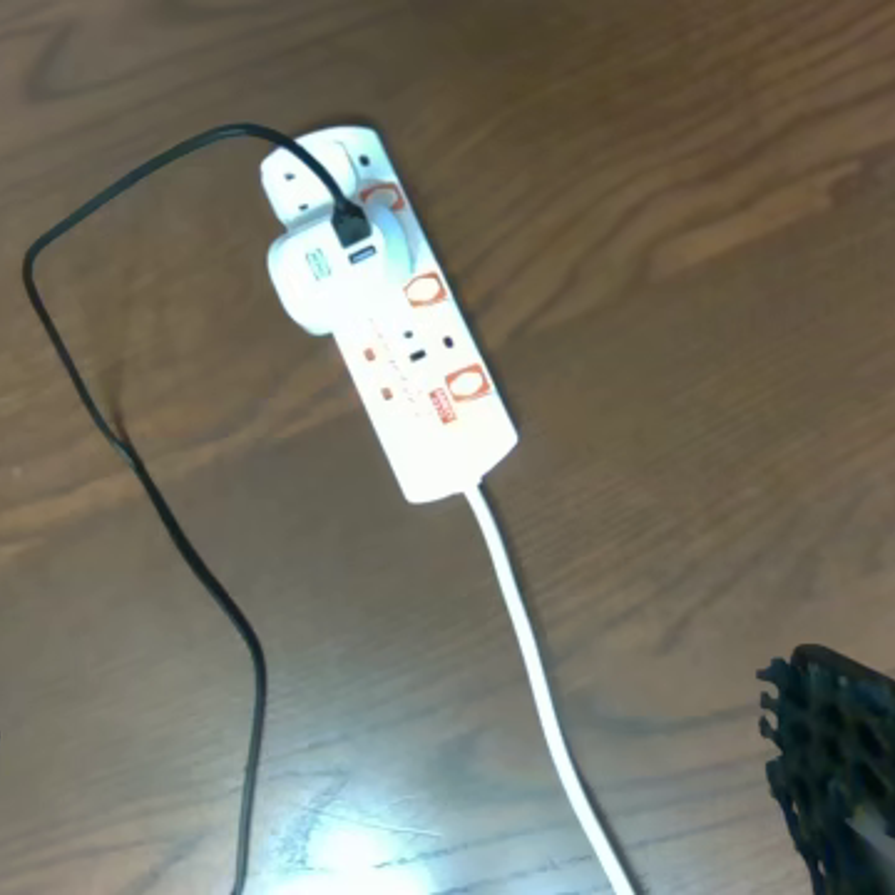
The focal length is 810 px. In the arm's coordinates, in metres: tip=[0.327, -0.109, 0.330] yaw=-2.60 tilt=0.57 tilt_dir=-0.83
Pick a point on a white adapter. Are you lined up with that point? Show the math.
White adapter: at (366, 294)
Where the gripper would land: (422, 593)
Offset right in the picture ≈ -0.025 m
Offset up in the picture ≈ 0.145 m
Picture right, in the arm's axes = (cos(yaw), sin(yaw)) = (cos(-2.60), sin(-2.60)) = (-0.857, -0.516)
Picture up, in the arm's axes = (-sin(yaw), cos(yaw)) = (0.516, -0.857)
Move = offset right × picture right + offset up × picture up = -0.025 × (-0.857, -0.516) + 0.145 × (0.516, -0.857) = (0.096, -0.111) m
New position = tip + move = (0.327, -0.109) + (0.096, -0.111) = (0.423, -0.220) m
Length of the move = √(0.096² + (-0.111)²) = 0.147 m
Lined up (within 0.02 m)? 0.147 ≥ 0.02, so no
